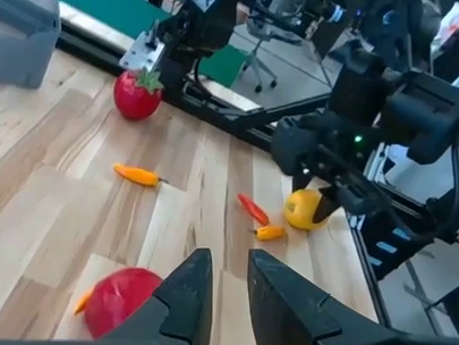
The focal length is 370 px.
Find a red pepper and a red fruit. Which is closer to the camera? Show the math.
Red pepper: at (251, 207), depth ≈ 49.3 cm
Red fruit: at (122, 291), depth ≈ 26.3 cm
Comparison: 26.3 < 49.3
Closer to the camera: red fruit
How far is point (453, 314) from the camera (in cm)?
200.6
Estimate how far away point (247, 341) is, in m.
0.351
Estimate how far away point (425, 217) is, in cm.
71.3
